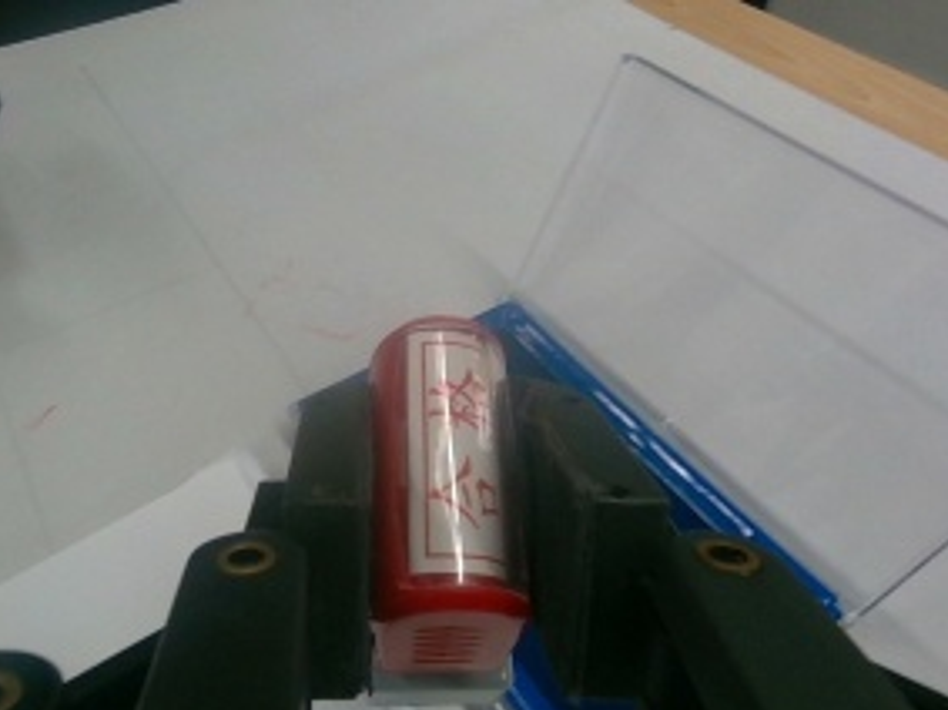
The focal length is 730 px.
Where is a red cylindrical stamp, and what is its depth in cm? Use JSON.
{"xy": [450, 594], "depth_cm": 8.1}
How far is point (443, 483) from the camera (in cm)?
8.8
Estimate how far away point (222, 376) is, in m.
0.254
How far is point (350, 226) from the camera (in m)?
0.304
